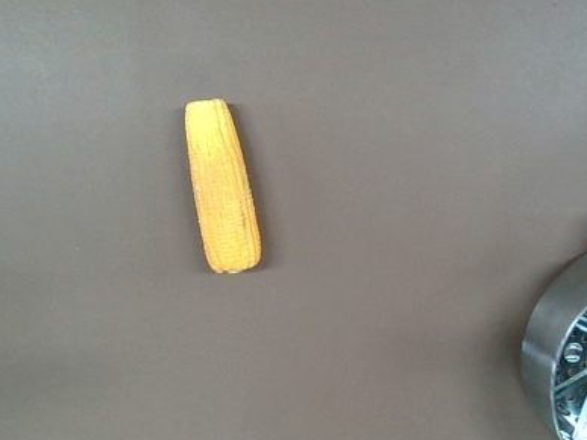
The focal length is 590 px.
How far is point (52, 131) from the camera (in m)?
0.54
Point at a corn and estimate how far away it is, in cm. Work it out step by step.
Position in the image: (223, 185)
Edges: (204, 101), (238, 272)
Size in pixels = sqrt((238 - 204)^2 + (272 - 101)^2) = 174 px
Actual size: about 15.1 cm
Distance from the camera = focal length * actual size / size in pixels = 590 * 15.1 / 174 = 51.2 cm
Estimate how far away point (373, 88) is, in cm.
53.5
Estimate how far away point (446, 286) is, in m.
0.58
